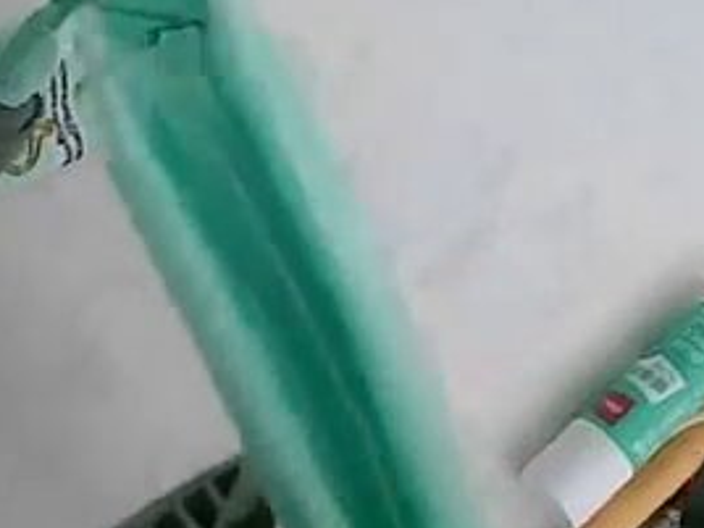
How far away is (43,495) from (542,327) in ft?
0.447

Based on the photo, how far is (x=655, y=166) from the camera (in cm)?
33.5

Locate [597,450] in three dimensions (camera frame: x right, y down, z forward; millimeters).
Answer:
(63, 48, 306)

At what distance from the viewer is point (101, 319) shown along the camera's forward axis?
281mm

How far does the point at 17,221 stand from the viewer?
10.80 inches

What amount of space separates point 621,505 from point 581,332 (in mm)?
47

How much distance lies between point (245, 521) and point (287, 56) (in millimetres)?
201

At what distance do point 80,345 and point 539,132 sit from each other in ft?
0.443

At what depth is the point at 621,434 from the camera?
30.7cm

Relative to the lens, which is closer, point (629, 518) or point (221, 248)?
point (221, 248)

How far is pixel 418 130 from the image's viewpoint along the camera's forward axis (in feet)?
1.019

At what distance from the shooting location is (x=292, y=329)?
0.361 feet

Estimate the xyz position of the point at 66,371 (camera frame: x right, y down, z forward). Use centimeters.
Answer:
(-6.7, 2.5, 27.8)

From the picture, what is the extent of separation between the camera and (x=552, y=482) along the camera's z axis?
0.308m

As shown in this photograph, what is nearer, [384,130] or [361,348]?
[361,348]

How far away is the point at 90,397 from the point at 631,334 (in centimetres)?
14.9

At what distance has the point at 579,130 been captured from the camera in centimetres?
32.7

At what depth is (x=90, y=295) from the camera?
28.0 cm

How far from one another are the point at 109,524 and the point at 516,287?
12.2 centimetres

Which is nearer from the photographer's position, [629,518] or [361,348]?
[361,348]

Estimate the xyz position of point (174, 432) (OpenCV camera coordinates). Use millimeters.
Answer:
(-43, 41, 286)
